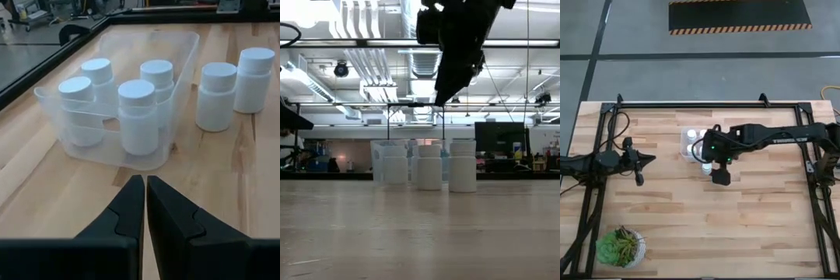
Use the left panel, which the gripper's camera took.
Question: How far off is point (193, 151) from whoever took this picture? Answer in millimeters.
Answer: approximately 282 mm

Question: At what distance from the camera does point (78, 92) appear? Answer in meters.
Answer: approximately 0.254 m

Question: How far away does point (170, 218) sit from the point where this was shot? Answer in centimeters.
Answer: approximately 7.0 cm

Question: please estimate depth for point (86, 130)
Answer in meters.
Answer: approximately 0.254 m

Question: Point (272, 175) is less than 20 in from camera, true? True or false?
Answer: true

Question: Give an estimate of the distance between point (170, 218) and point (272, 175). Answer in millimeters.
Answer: approximately 214 mm

